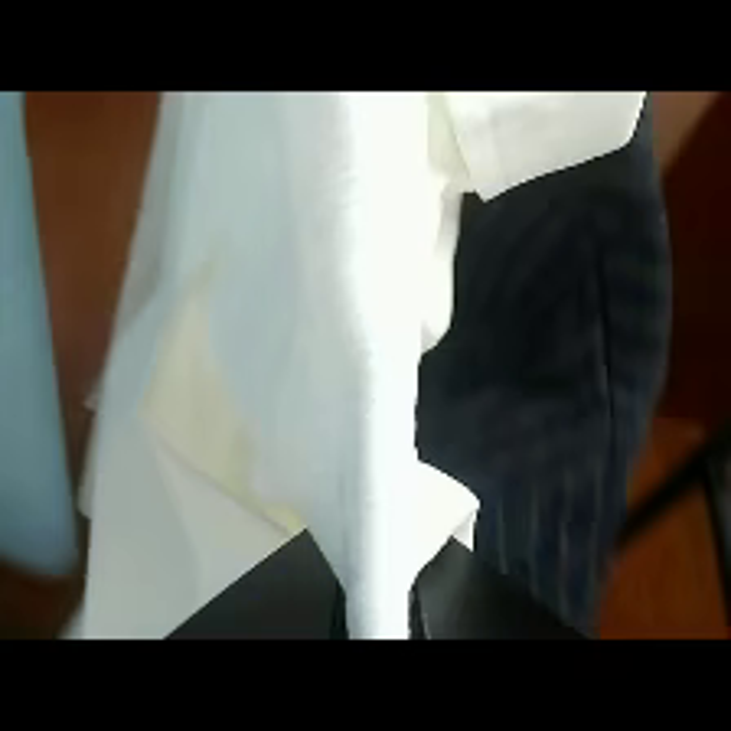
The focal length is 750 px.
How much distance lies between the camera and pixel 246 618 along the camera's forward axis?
0.363ft
